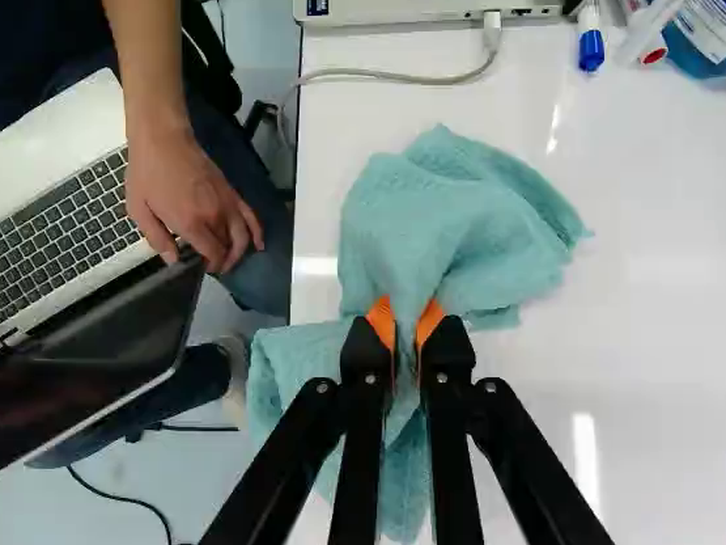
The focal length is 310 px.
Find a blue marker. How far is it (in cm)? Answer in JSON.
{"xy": [591, 45], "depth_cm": 23.8}
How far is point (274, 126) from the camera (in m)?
1.04
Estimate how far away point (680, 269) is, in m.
0.22
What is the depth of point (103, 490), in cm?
87.0
